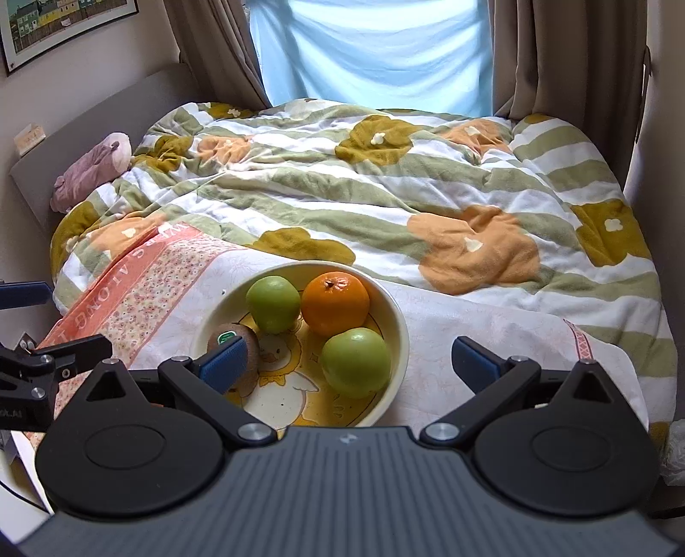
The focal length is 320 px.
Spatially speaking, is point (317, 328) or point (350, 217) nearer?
point (317, 328)

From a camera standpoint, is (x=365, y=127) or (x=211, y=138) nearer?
(x=365, y=127)

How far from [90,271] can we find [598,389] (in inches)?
41.33

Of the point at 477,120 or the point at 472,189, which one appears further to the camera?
the point at 477,120

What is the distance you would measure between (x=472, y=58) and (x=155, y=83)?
1491 millimetres

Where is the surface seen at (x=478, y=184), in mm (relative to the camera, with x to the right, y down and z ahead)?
(316, -188, 700)

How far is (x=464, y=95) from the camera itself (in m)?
1.188

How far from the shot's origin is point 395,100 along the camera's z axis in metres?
1.325

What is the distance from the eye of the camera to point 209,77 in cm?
136.9

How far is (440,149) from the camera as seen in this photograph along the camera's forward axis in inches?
30.54

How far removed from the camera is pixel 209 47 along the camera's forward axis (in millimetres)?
1230

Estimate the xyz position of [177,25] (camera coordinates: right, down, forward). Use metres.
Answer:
(-0.895, -1.265, 1.163)

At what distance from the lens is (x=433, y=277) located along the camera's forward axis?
565 millimetres

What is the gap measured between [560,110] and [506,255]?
0.702 m

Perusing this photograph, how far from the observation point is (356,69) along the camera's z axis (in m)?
1.297

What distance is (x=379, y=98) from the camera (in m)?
1.348

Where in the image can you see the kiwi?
(253,343)

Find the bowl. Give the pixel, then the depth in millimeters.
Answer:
(400,334), 258 millimeters

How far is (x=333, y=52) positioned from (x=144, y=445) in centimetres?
160.7
